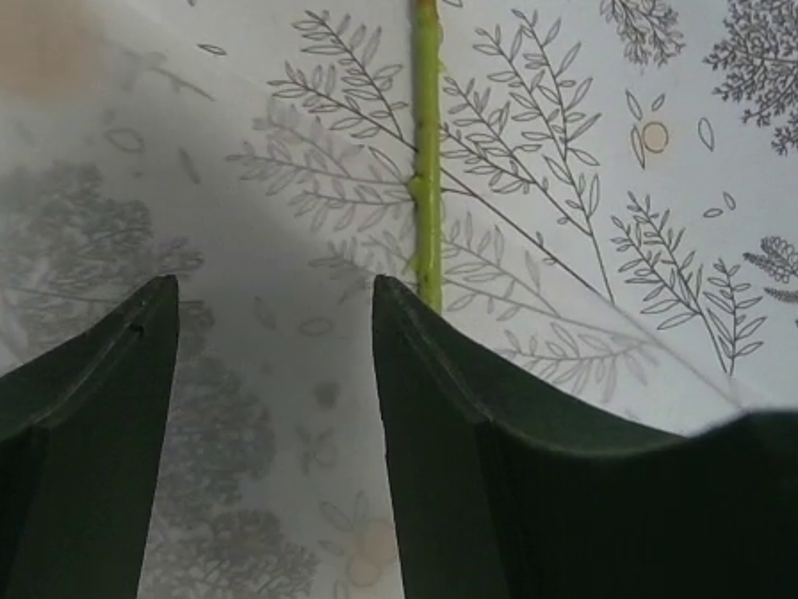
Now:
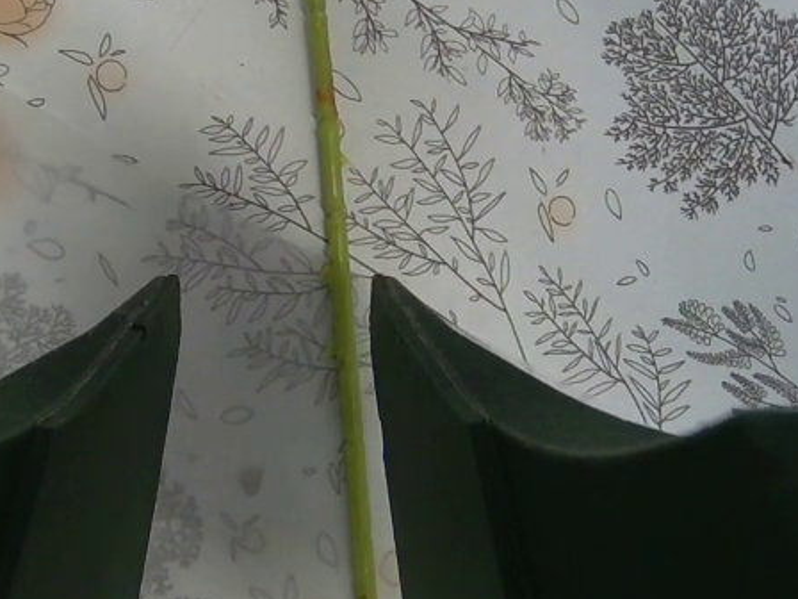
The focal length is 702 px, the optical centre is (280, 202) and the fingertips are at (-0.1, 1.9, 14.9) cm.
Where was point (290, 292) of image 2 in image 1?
[377, 202]
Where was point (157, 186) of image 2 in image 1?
[245, 81]
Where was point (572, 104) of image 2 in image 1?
[673, 27]
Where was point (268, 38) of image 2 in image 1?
out of view
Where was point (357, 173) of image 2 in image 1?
[452, 83]
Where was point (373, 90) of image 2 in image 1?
out of view
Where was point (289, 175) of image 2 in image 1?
[383, 79]
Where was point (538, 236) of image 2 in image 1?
[630, 161]
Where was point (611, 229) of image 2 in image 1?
[702, 159]
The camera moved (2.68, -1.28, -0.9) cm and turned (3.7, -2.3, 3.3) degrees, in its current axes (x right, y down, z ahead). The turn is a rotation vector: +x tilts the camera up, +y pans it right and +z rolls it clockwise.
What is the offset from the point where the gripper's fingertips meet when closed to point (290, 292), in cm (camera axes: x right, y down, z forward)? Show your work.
In image 1: (377, 202)
Lens distortion: small
Without the rotation = (377, 202) rotated by (-3.7, 2.3, -3.3) degrees = (407, 241)
Disparity in x = 407 - 290 = 117 px
Pixels from centre = 407 - 280 = 127 px
Depth = (focal length * move right - pixels from centre * move ahead) / disparity = (702 * 2.68 - 127 * (-0.9)) / 117 = (1881.36 - (-114.3)) / 117 = 1995.66 / 117 = 17.1 cm
Right of the camera = (x - centre x) * depth / focal length = (290 - 280) * 17.1 / 702 = 0.2 cm
Down from the camera = (y - centre y) * depth / focal length = (292 - 202) * 17.1 / 702 = 2.2 cm
From the fingertips = (right, down, depth) - fingertips = (0.2, 2.2, 17.1) - (-0.1, 1.9, 14.9) = (0.3, 0.3, 2.2) cm
Is that point where the fingertips would close? maybe
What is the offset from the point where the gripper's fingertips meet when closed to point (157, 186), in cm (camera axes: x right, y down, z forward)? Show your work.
In image 1: (245, 81)
Lens distortion: small
Without the rotation = (245, 81) rotated by (-3.7, 2.3, -3.3) degrees = (268, 129)
Disparity in x = 268 - 157 = 111 px
Pixels from centre = 268 - 280 = -12 px
Depth = (focal length * move right - pixels from centre * move ahead) / disparity = (702 * 2.68 - (-12) * (-0.9)) / 111 = (1881.36 - 10.8) / 111 = 1870.56 / 111 = 16.9 cm
Right of the camera = (x - centre x) * depth / focal length = (157 - 280) * 16.9 / 702 = -3.0 cm
Down from the camera = (y - centre y) * depth / focal length = (186 - 202) * 16.9 / 702 = -0.4 cm
From the fingertips = (right, down, depth) - fingertips = (-3.0, -0.4, 16.9) - (-0.1, 1.9, 14.9) = (-2.9, -2.3, 2.0) cm
Is that point where the fingertips would close? no
